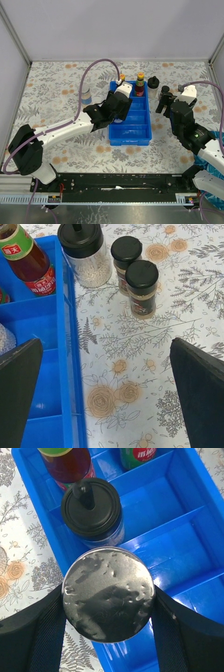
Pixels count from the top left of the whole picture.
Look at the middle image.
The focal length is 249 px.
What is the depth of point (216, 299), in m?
0.38
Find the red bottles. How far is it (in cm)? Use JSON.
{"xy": [23, 250], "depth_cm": 30.0}
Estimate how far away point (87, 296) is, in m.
0.42
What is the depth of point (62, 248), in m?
0.37
